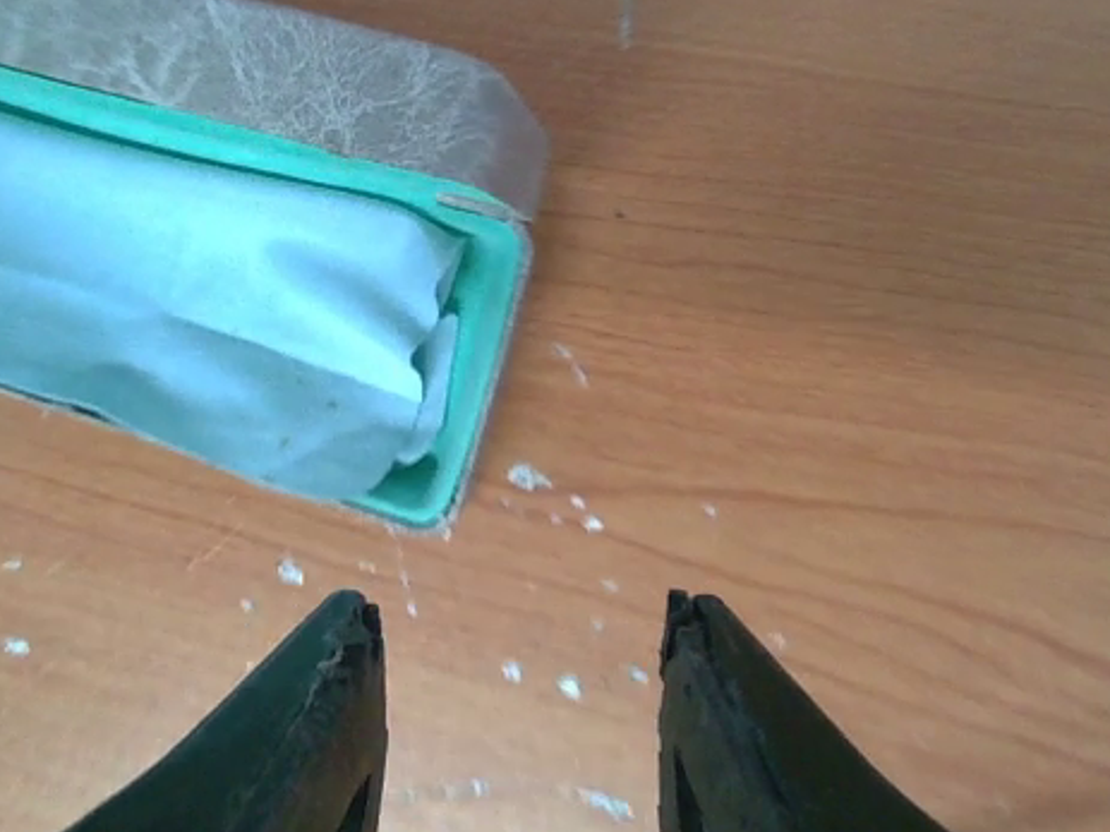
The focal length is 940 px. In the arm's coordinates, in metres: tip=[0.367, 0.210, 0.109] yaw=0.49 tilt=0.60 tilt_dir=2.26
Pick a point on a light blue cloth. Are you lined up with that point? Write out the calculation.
Light blue cloth: at (250, 317)
Where the gripper would land if lowered vertically: (593, 516)
Gap right in the picture ~ -0.074 m
Gap up in the picture ~ 0.042 m
Picture right, in the arm's axes = (cos(yaw), sin(yaw)) = (cos(0.49), sin(0.49)) = (0.882, 0.471)
Picture up, in the arm's axes = (-sin(yaw), cos(yaw)) = (-0.471, 0.882)
Move = gap right * picture right + gap up * picture up = -0.074 * (0.882, 0.471) + 0.042 * (-0.471, 0.882) = (-0.085, 0.002) m
New position = tip + move = (0.367, 0.210) + (-0.085, 0.002) = (0.282, 0.212) m
Length of the move = sqrt((-0.085)**2 + 0.002**2) = 0.085 m
Lined up (within 0.02 m)? 0.085 >= 0.02, so no
